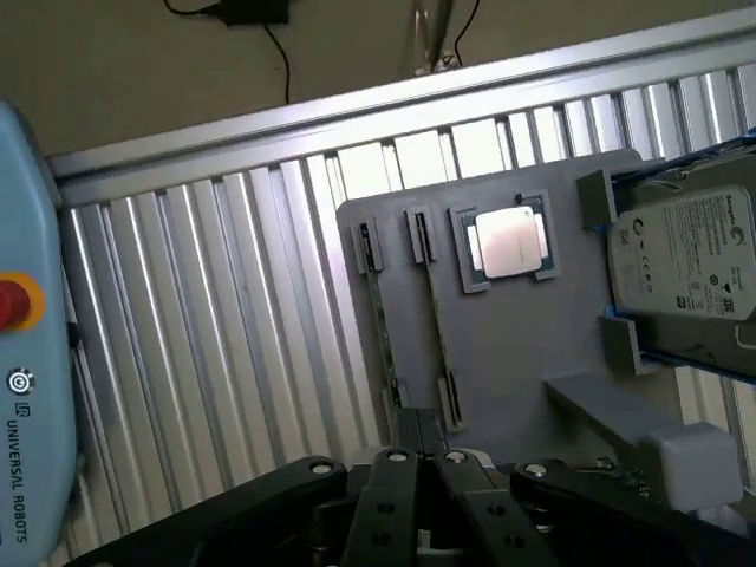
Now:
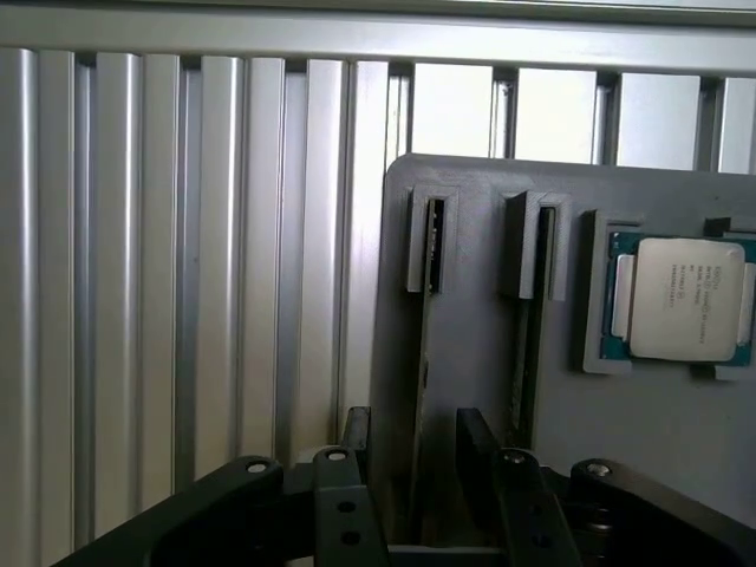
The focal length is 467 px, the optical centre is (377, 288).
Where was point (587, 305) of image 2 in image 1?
[458, 257]
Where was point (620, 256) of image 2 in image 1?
[468, 228]
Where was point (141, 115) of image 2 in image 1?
[196, 216]
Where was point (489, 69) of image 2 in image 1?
[378, 143]
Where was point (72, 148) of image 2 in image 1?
[164, 243]
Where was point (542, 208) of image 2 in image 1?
[416, 214]
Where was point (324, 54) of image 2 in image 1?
[285, 159]
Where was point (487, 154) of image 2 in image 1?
[388, 189]
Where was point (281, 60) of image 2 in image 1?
[265, 168]
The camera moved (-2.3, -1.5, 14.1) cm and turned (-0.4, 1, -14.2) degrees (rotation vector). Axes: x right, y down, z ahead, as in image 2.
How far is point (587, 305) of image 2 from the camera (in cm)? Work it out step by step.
Match in image 1: (458, 257)
Lens distortion: small
With the camera's turn undone = (458, 257) rotated by (0.4, -1, 14.2) degrees = (455, 274)
Shift in x = 455 − 587 = -132 px
Pixels from centre = 455 − 377 = 78 px
Depth = (focal length × move right − pixels from centre × move ahead) / shift = (467 × (-2.3) − 78 × 14.1) / (-132) = (-1074.1 − 1099.8) / (-132) = -2173.9 / (-132) = 16.5 cm
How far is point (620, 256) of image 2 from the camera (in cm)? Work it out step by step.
Match in image 1: (468, 228)
Lens distortion: small
With the camera's turn undone = (468, 228) rotated by (0.4, -1, 14.2) degrees = (472, 248)
Shift in x = 472 − 620 = -148 px
Pixels from centre = 472 − 377 = 95 px
Depth = (focal length × move right − pixels from centre × move ahead) / shift = (467 × (-2.3) − 95 × 14.1) / (-148) = (-1074.1 − 1339.5) / (-148) = -2413.6 / (-148) = 16.3 cm
